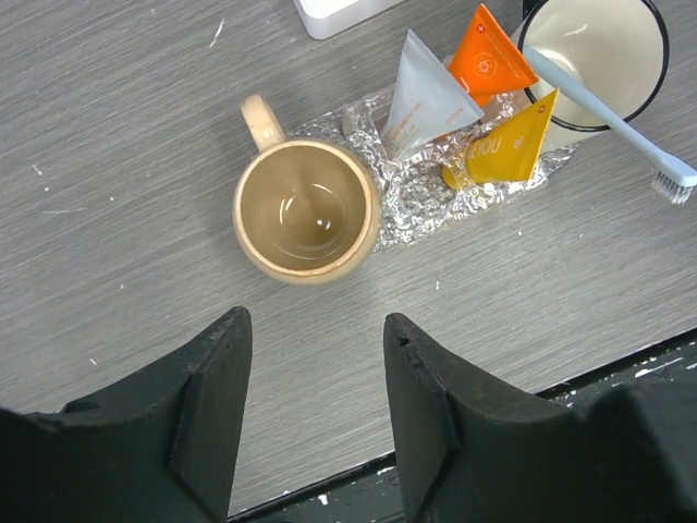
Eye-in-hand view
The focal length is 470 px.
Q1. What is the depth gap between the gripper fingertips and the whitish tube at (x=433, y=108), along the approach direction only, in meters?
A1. Roughly 0.126m ahead of the tips.

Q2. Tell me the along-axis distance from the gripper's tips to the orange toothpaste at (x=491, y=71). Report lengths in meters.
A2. Roughly 0.152m ahead of the tips.

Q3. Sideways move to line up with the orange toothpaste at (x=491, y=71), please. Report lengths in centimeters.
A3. About 9.1cm right, I think.

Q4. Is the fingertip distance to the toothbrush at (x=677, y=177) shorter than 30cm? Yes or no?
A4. yes

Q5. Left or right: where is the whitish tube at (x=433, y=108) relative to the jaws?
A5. I'd say right.

